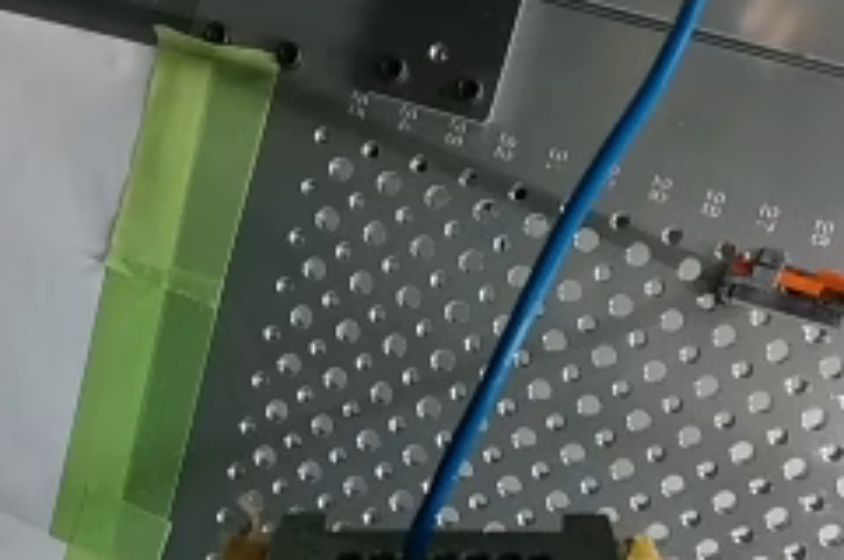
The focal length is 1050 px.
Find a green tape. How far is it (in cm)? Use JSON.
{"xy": [208, 96], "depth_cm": 41.7}
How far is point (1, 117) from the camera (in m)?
0.44
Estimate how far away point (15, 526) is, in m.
0.46
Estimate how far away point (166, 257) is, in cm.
42.9
